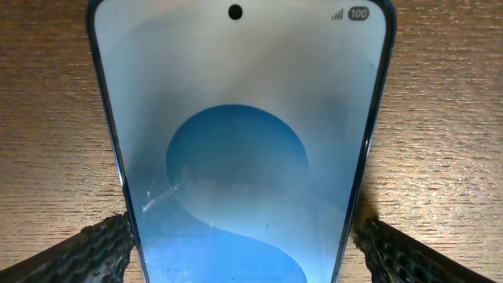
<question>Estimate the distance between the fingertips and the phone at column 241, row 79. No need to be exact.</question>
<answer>Approximately 0.06 m</answer>
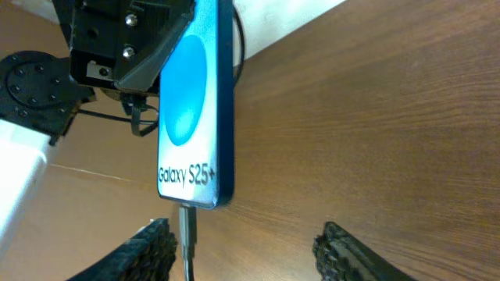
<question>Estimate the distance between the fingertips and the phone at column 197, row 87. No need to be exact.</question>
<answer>Approximately 0.06 m</answer>
